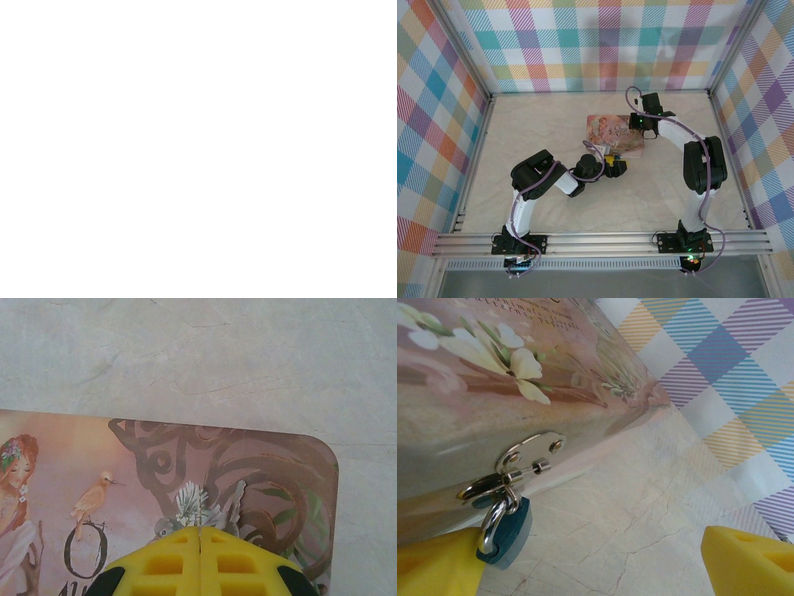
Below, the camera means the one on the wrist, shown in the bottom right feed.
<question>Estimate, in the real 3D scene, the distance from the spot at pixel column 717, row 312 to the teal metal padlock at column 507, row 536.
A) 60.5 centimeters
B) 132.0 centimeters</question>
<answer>A</answer>
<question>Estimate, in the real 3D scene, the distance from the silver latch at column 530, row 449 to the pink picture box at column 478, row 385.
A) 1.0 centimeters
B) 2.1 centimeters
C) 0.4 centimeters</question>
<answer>B</answer>
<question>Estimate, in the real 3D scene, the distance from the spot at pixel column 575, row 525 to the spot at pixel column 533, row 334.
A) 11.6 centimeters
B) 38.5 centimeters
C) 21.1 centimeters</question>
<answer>A</answer>
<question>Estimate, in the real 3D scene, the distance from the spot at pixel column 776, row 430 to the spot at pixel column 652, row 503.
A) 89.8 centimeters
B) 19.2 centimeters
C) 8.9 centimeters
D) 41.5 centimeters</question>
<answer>D</answer>
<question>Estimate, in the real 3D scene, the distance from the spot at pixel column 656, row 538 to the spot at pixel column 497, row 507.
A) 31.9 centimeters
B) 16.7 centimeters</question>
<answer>B</answer>
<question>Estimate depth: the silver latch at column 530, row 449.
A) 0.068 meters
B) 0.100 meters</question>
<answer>A</answer>
